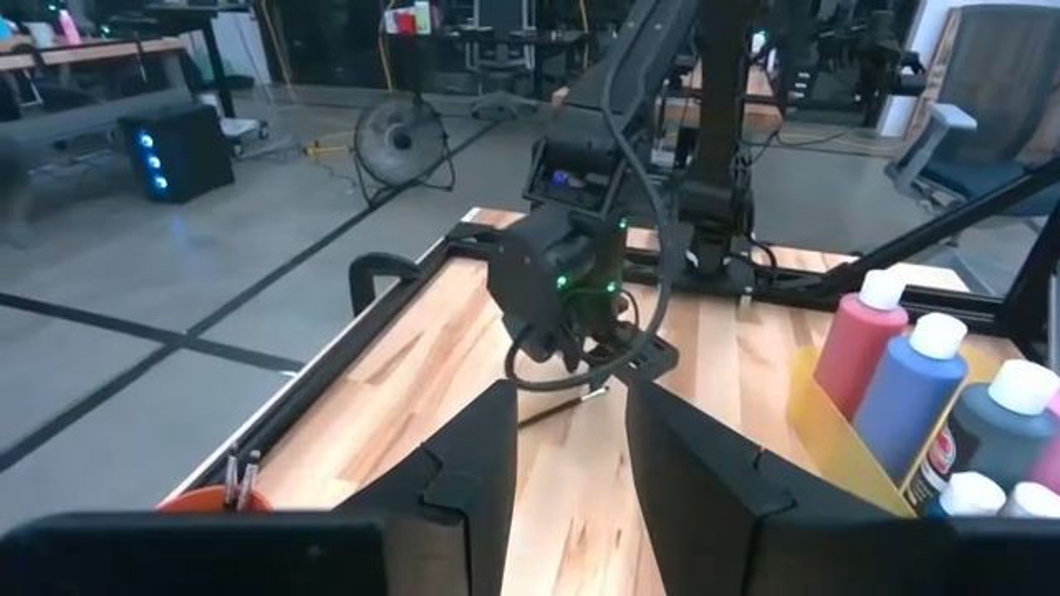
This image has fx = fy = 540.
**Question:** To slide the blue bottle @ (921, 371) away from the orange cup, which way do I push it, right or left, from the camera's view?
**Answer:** right

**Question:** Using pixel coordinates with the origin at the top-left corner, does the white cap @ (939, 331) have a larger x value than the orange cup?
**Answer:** yes

